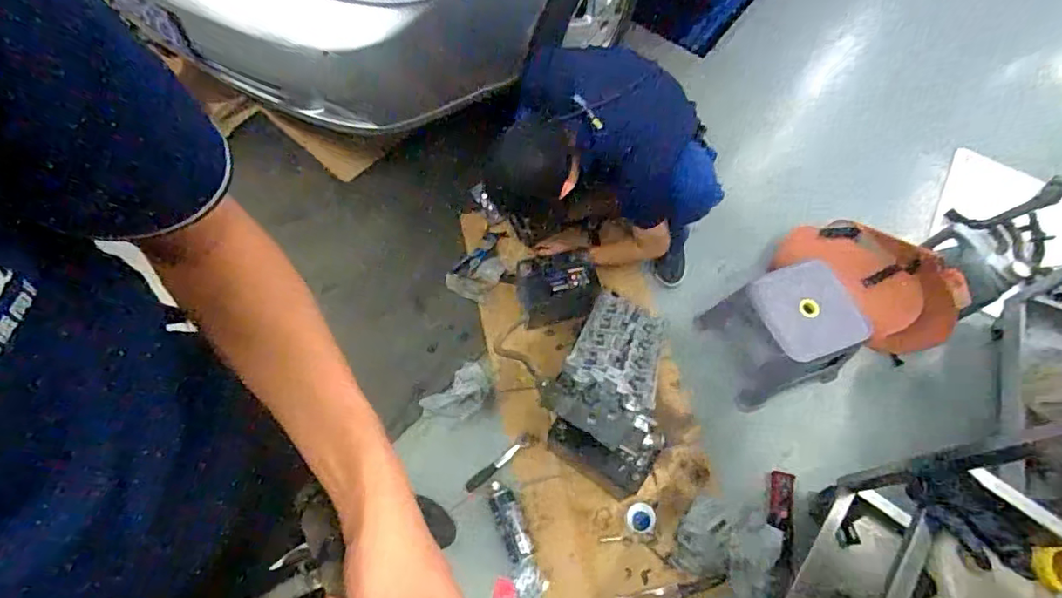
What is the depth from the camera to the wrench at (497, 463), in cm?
140.8
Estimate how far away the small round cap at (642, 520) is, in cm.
136.7
